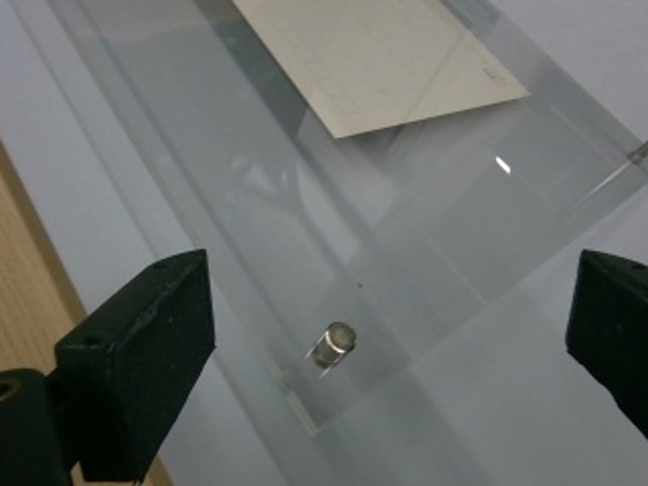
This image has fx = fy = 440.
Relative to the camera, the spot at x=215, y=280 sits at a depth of 14.4 cm.
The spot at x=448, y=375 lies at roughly 14.3 cm from the camera.
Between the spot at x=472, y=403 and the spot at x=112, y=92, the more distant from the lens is the spot at x=112, y=92.
